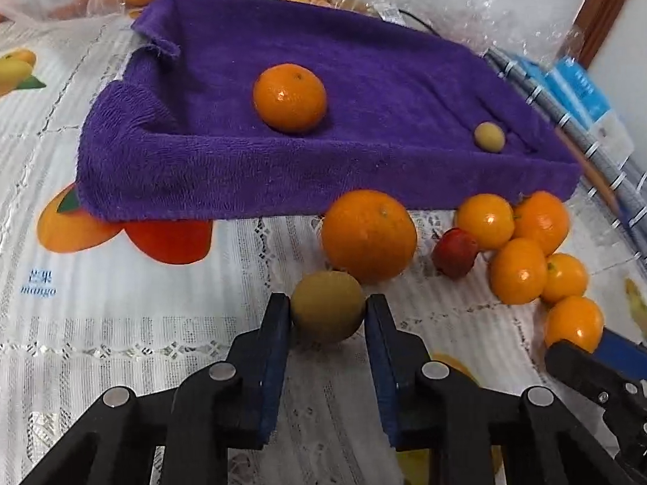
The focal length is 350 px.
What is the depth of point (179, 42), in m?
0.218
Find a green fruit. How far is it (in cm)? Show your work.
Position in the image: (327, 313)
Opposite edges: (290, 308), (364, 308)
Span in the image = 364 - 290 = 74 px
Real span ≈ 2.4 cm
Depth = focal length · real span / span in the image = 350 · 2.4 / 74 = 11.4 cm
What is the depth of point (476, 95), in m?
0.324
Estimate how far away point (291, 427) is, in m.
0.103
